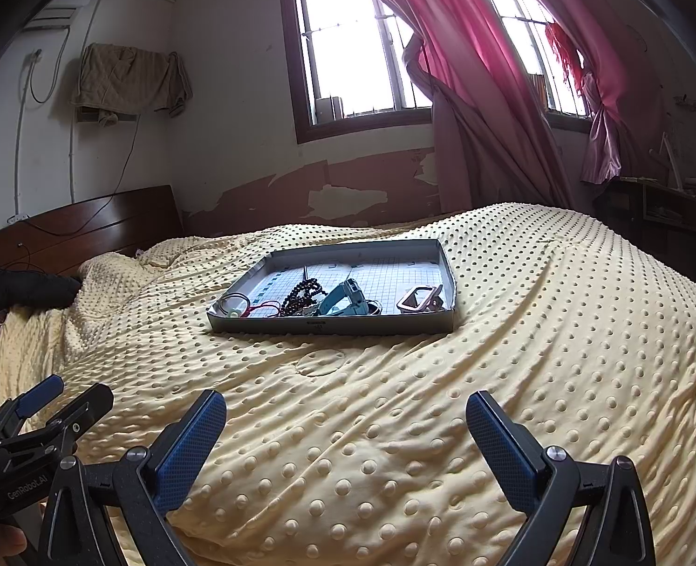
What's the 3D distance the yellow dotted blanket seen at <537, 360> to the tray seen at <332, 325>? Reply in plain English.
Going straight from the yellow dotted blanket seen at <537, 360> to the tray seen at <332, 325> covers 9.0 inches.
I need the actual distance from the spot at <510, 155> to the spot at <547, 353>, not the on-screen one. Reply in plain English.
A straight line from the spot at <510, 155> to the spot at <547, 353> would be 42.8 inches long.
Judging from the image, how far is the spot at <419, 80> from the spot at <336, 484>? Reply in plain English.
Taking depth into account, the spot at <419, 80> and the spot at <336, 484> are 56.0 inches apart.
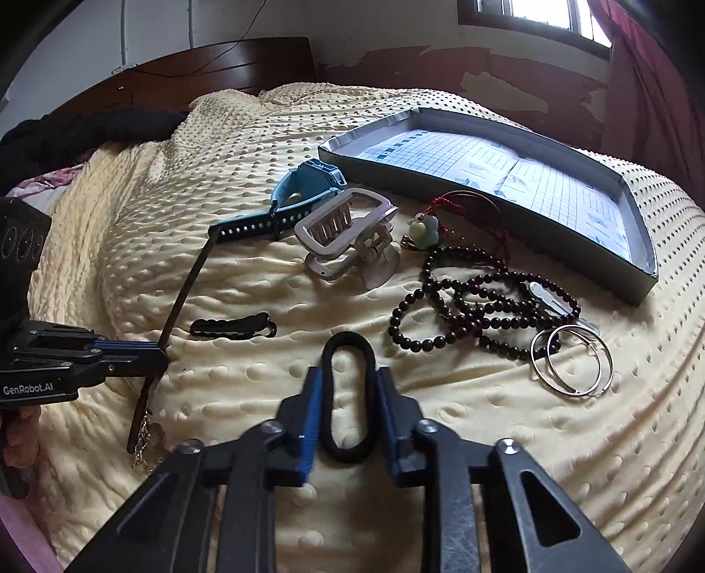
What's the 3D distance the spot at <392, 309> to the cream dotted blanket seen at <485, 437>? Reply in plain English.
Going straight from the spot at <392, 309> to the cream dotted blanket seen at <485, 437> covers 3.2 inches.
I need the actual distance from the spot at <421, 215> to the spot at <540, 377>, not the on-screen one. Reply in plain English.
A straight line from the spot at <421, 215> to the spot at <540, 377> would be 4.8 inches long.
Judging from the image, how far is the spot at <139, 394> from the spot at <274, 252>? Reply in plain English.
Taking depth into account, the spot at <139, 394> and the spot at <274, 252> are 5.5 inches apart.
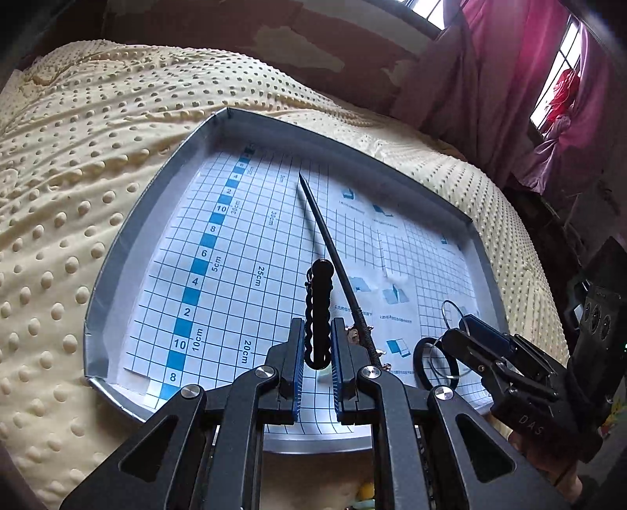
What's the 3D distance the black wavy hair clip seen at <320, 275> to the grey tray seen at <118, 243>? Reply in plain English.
Going straight from the black wavy hair clip seen at <320, 275> to the grey tray seen at <118, 243> covers 4.3 inches.
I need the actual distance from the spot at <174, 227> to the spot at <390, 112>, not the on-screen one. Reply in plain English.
A straight line from the spot at <174, 227> to the spot at <390, 112> would be 37.0 inches long.
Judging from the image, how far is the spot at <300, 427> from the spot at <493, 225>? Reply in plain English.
Taking depth into account, the spot at <300, 427> and the spot at <493, 225> are 17.5 inches apart.
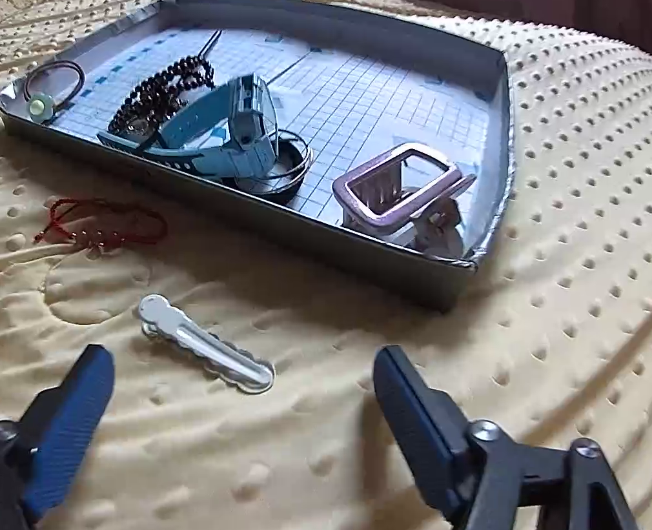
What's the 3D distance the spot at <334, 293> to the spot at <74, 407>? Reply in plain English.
Going straight from the spot at <334, 293> to the spot at <74, 407> covers 4.1 inches.
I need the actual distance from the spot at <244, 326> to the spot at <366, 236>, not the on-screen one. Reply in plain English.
A straight line from the spot at <244, 326> to the spot at <366, 236> would be 2.2 inches long.
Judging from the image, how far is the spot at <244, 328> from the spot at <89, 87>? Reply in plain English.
Taking depth into account, the spot at <244, 328> and the spot at <89, 87> are 10.5 inches apart.
